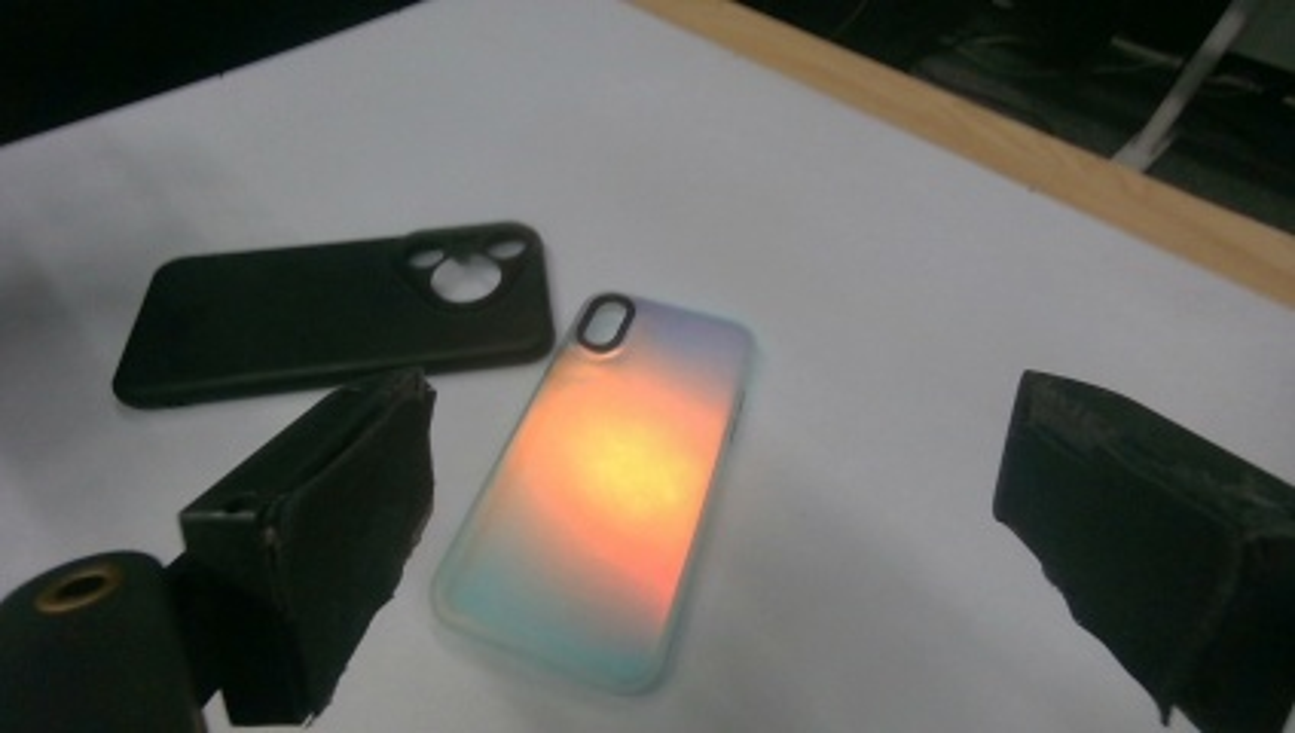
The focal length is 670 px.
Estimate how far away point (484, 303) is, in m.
0.272
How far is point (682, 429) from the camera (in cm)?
24.5
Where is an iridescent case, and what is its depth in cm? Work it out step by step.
Location: (603, 471)
Edge pixels: (501, 457), (704, 514)
Size in the image = sqrt((704 - 501)^2 + (514 - 457)^2) = 211 px
Real size: about 7.4 cm
Distance from the camera = focal length * real size / size in the image = 670 * 7.4 / 211 = 23.5 cm
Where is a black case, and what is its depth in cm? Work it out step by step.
Location: (328, 313)
Edge pixels: (129, 338), (547, 286)
Size in the image = sqrt((547 - 129)^2 + (338 - 286)^2) = 421 px
Real size: about 16.2 cm
Distance from the camera = focal length * real size / size in the image = 670 * 16.2 / 421 = 25.8 cm
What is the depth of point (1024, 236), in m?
0.325
